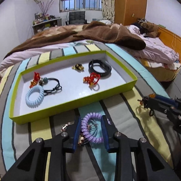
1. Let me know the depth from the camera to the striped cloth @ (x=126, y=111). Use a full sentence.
The striped cloth @ (x=126, y=111) sits 158 mm from the camera.
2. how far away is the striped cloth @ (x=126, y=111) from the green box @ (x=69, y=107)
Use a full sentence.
Between the green box @ (x=69, y=107) and the striped cloth @ (x=126, y=111), the distance is 111 mm.
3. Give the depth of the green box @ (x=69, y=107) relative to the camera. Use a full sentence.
The camera sees the green box @ (x=69, y=107) at a depth of 144 mm.
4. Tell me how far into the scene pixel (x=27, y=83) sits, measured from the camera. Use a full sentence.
Pixel (x=27, y=83) is at a depth of 202 mm.
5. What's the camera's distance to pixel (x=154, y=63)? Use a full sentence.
The range from the camera to pixel (x=154, y=63) is 562 mm.
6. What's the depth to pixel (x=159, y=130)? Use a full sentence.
Measured from the camera, pixel (x=159, y=130) is 124 mm away.
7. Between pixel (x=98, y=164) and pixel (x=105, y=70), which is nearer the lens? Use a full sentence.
Comparing how far pixel (x=105, y=70) and pixel (x=98, y=164) are from the camera, the nearer is pixel (x=98, y=164).
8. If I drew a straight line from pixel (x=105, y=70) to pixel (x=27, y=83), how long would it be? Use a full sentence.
A straight line from pixel (x=105, y=70) to pixel (x=27, y=83) would be 234 mm long.
